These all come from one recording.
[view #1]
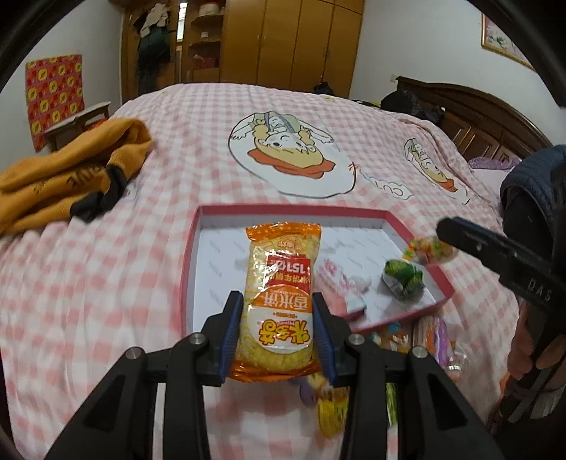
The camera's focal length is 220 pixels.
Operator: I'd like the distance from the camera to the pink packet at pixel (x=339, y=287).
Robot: About 0.171 m.
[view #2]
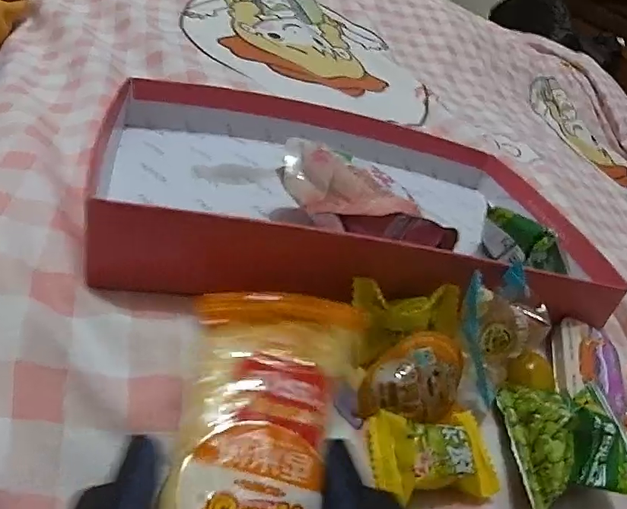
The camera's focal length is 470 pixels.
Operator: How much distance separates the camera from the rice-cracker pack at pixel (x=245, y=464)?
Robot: 0.099 m from the camera.
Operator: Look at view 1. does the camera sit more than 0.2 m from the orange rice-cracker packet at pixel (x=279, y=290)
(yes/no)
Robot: no
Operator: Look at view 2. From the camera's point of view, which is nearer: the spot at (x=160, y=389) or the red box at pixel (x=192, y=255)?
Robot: Looks like the spot at (x=160, y=389).
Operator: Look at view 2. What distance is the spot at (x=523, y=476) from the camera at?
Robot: It's 0.141 m away.
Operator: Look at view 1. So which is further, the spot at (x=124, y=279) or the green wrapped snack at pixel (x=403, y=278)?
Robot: The green wrapped snack at pixel (x=403, y=278) is further away.
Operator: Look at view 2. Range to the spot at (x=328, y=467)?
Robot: The camera is 0.104 m from the spot at (x=328, y=467).
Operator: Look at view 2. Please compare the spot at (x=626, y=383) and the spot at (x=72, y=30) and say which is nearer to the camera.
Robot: The spot at (x=626, y=383) sits closer.
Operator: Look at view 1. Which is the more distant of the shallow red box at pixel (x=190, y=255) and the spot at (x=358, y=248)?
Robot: The spot at (x=358, y=248).
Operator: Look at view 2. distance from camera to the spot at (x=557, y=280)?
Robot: About 0.200 m.
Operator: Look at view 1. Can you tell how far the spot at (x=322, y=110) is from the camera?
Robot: Somewhere near 0.585 m.
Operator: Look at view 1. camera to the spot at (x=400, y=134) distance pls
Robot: I'd estimate 0.641 m.
